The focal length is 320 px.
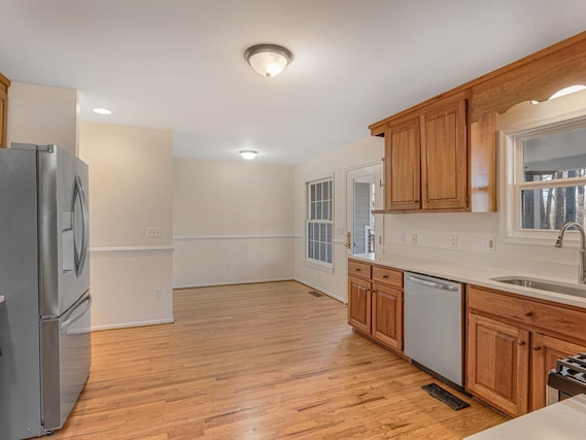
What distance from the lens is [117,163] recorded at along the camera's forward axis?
151 inches

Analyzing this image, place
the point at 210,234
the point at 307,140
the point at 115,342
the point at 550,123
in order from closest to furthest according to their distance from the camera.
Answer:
the point at 550,123, the point at 115,342, the point at 307,140, the point at 210,234

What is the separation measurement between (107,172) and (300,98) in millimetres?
2475

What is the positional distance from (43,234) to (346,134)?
3.46 m

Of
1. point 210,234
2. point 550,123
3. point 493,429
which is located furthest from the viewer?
point 210,234

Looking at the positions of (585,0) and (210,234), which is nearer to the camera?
(585,0)

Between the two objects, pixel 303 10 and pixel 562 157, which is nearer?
pixel 303 10

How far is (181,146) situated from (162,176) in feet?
3.90

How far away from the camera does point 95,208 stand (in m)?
3.76

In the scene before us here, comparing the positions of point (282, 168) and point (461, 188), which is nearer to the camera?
point (461, 188)

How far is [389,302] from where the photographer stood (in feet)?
10.1

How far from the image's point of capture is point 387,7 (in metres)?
1.67

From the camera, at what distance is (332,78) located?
8.28 ft

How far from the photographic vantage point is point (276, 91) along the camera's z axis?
2.79 metres

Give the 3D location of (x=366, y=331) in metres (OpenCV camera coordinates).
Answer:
(0.78, 1.18, 3.40)

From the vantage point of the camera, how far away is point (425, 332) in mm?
2654

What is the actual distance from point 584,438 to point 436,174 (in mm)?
2568

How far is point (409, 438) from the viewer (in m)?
1.93

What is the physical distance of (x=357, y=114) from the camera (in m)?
3.41

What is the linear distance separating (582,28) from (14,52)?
358cm

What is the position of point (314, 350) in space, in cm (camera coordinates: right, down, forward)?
(22, 131, 319)

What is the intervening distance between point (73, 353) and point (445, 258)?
126 inches

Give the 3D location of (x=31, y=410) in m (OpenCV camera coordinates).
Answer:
(-1.56, 1.14, 1.91)
